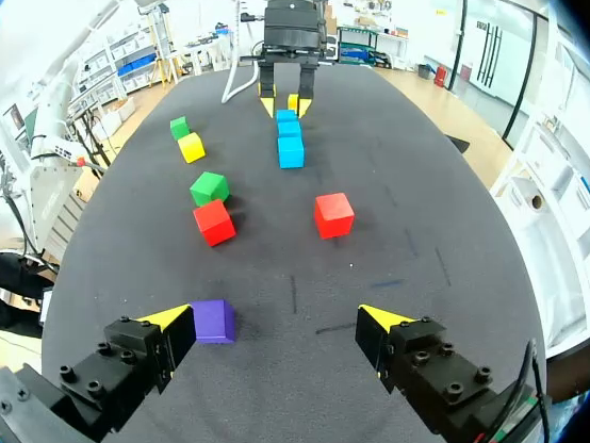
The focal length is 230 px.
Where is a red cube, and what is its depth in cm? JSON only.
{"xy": [334, 216], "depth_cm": 19.9}
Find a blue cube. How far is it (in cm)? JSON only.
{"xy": [290, 146], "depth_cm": 26.6}
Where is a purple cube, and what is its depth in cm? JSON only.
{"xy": [214, 314], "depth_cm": 15.1}
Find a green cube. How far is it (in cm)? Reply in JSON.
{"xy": [209, 189], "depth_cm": 22.8}
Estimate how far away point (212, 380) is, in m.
0.15
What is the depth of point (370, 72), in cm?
56.1
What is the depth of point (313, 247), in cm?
21.7
